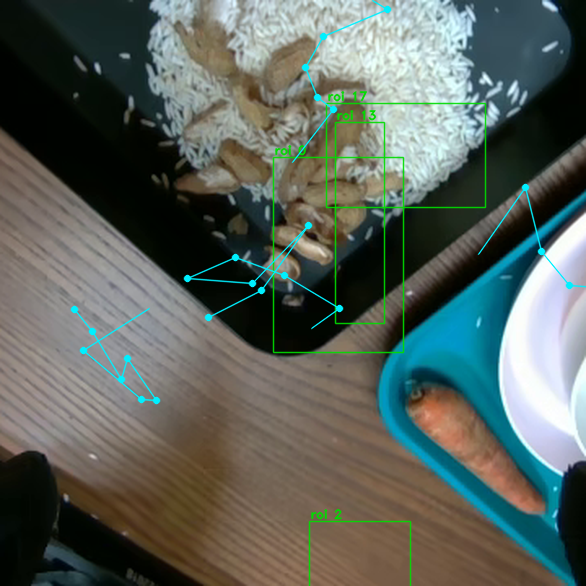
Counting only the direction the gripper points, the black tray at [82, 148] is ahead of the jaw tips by 14.8 centimetres.
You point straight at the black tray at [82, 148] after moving 9.2 centimetres to the left and 3.1 centimetres up.
